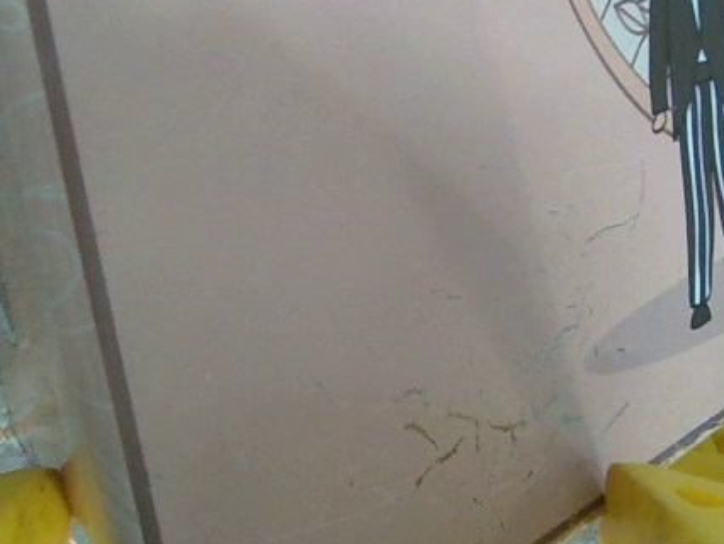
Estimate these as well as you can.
the point at (651,215) distance from lens: 4.0 in
the point at (299,63) distance to camera: 2.6 in
depth of the point at (237,498): 2.5 in
distance from camera to the point at (695,369): 4.3 in
the point at (364,111) distance to camera: 2.7 in
the point at (492,449) range from camera: 3.2 in
range to the point at (452,94): 3.0 in
